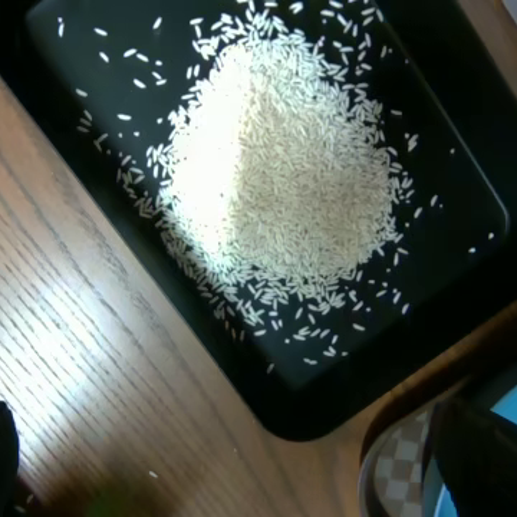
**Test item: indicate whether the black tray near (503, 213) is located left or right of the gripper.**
right

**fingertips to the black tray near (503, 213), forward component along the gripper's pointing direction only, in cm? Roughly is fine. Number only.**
17

